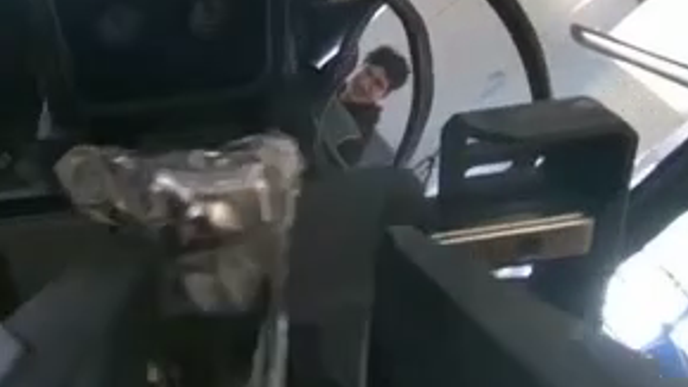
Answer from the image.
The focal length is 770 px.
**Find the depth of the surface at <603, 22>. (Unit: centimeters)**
435.8 centimeters

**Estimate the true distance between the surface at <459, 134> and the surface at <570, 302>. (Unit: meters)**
0.046 meters

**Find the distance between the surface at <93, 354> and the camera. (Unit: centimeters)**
6.6 centimeters

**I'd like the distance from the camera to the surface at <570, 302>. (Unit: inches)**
7.0 inches

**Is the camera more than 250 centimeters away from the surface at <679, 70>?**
yes

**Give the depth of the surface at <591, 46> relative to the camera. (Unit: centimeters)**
436.3 centimeters

